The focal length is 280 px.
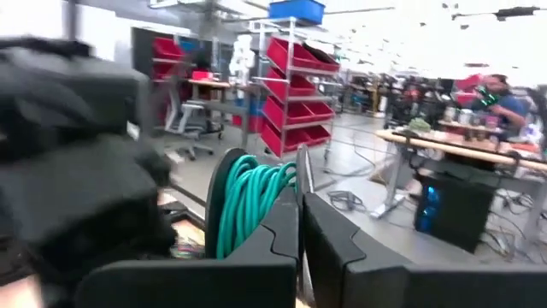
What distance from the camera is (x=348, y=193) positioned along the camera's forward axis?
9.579 feet

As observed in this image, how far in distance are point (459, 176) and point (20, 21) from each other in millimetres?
4861

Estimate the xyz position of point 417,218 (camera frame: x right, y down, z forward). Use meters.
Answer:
(1.206, 0.531, 2.327)

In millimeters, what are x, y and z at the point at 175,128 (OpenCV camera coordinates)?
(-1279, -346, 3572)

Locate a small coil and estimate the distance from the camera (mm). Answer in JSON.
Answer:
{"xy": [248, 201], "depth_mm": 112}

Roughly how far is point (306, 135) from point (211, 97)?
4.799 feet

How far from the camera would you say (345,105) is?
547.9 cm

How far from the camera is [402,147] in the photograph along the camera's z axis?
2.310m

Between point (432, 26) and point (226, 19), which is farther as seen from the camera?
point (226, 19)

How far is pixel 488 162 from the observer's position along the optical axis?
6.616 ft

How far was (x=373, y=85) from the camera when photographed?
5136mm

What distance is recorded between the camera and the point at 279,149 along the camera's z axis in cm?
325.9

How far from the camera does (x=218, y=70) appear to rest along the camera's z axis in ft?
13.184

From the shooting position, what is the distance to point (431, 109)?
233.2cm

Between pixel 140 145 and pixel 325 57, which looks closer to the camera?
pixel 140 145

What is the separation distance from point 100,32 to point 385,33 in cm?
446.7

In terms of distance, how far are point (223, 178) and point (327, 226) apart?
0.057m

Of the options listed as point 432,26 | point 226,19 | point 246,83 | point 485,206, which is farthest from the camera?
point 226,19
